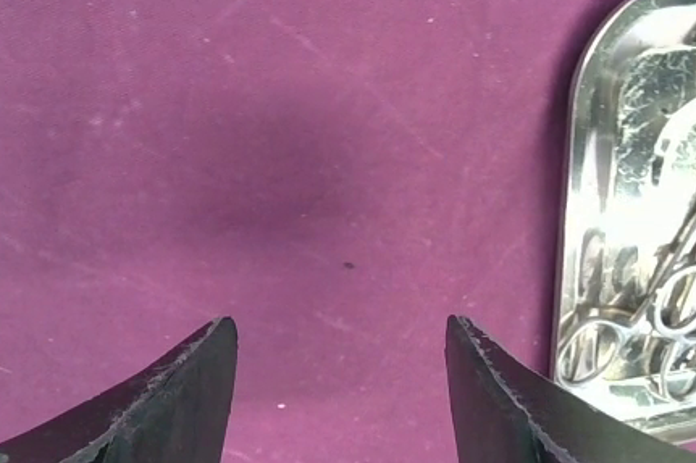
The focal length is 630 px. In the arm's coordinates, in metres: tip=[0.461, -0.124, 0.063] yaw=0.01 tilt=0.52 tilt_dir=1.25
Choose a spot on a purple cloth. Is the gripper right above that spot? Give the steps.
Purple cloth: at (181, 76)
Where the gripper would land: (321, 253)
Gap right in the image ≈ -0.035 m
Gap up in the image ≈ 0.052 m
Image right, in the arm's axes = (cos(yaw), sin(yaw)) = (cos(0.01), sin(0.01)) = (1.000, 0.010)
Image up, in the arm's axes = (-sin(yaw), cos(yaw)) = (-0.010, 1.000)
Move = gap right × image right + gap up × image up = -0.035 × (1.000, 0.010) + 0.052 × (-0.010, 1.000) = (-0.036, 0.052) m
Target = tip + move = (0.461, -0.124) + (-0.036, 0.052) = (0.425, -0.072) m
Distance to move = √((-0.036)² + 0.052²) = 0.063 m
Lined up (within 0.02 m)? 0.063 ≥ 0.02, so no
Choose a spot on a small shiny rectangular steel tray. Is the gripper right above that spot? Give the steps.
Small shiny rectangular steel tray: at (666, 78)
Where the gripper would land: (321, 253)
Gap right in the image ≈ 0.104 m
Gap up in the image ≈ 0.050 m
Image right, in the arm's axes = (cos(yaw), sin(yaw)) = (cos(0.01), sin(0.01)) = (1.000, 0.010)
Image up, in the arm's axes = (-sin(yaw), cos(yaw)) = (-0.010, 1.000)
Move = gap right × image right + gap up × image up = 0.104 × (1.000, 0.010) + 0.050 × (-0.010, 1.000) = (0.103, 0.051) m
Target = tip + move = (0.461, -0.124) + (0.103, 0.051) = (0.564, -0.073) m
Distance to move = √(0.103² + 0.051²) = 0.115 m
Lined up (within 0.02 m)? 0.115 ≥ 0.02, so no
